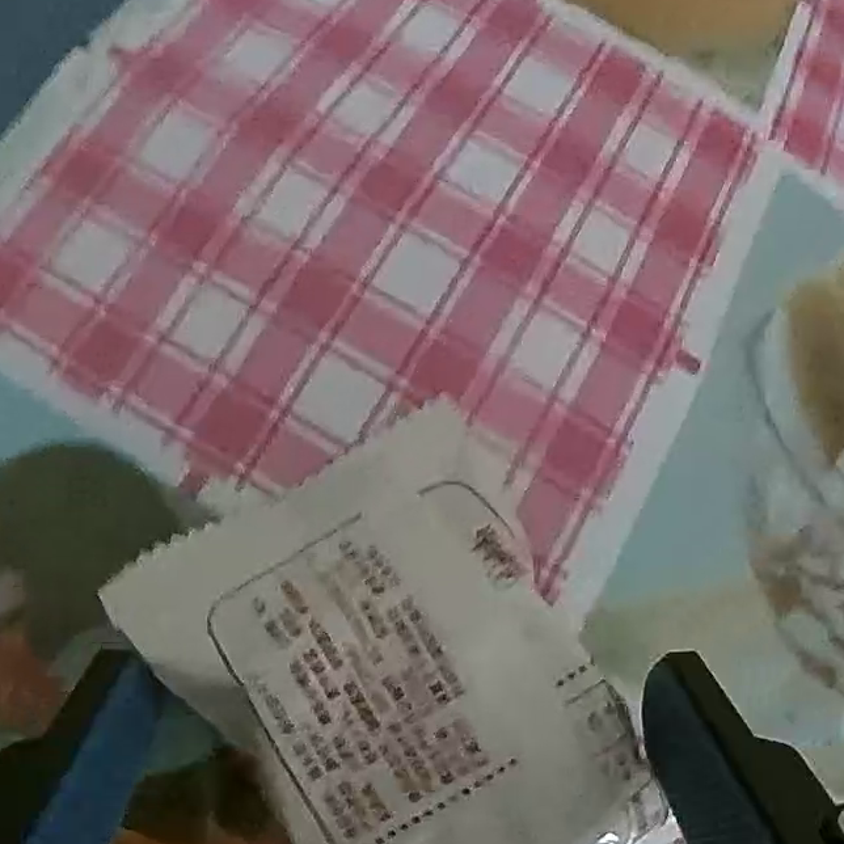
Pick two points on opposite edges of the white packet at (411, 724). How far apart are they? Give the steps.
Physical span ≈ 4.9 cm
Opposite edges: (273, 801), (575, 634)
Apparent span = sqrt((575 - 273)^2 + (801 - 634)^2) = 345 px
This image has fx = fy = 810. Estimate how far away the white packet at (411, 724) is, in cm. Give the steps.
Distance from the camera = focal length * physical span / apparent span = 810 * 4.9 / 345 = 11.5 cm
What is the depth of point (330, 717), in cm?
10.6
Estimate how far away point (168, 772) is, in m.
0.12
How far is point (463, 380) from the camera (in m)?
0.14
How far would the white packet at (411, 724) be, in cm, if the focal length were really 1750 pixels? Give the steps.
Distance from the camera = focal length * physical span / apparent span = 1750 * 4.9 / 345 = 24.9 cm
